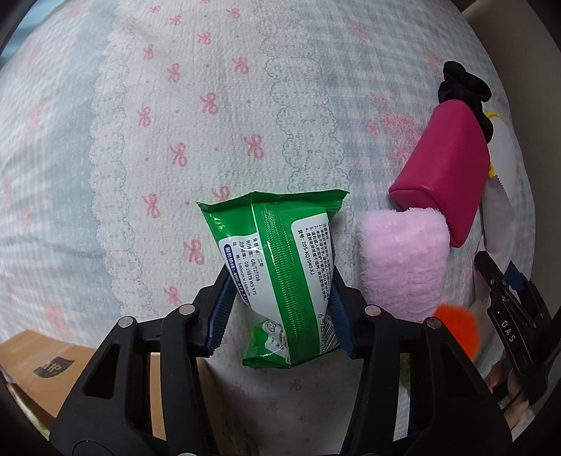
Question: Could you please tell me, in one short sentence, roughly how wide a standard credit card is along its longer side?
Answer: A standard credit card is about 85.6 mm along its longer side.

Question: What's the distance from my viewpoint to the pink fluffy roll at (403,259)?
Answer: 9.5 cm

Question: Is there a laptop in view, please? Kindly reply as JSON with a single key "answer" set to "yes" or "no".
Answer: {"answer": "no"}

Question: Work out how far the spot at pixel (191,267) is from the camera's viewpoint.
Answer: 12.4 cm

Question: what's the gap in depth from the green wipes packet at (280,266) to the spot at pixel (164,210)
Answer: 3.3 cm

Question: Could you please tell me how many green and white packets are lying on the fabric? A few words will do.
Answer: One packet.

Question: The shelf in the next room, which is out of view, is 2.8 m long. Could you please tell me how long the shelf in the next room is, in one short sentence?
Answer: The shelf in the next room is 2.8 m long.

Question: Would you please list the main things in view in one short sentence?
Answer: There is a green and white packet, a fluffy pink item, a dark pink item, something orange, a cardboard-brown object, black gripper parts and a patterned cloth.

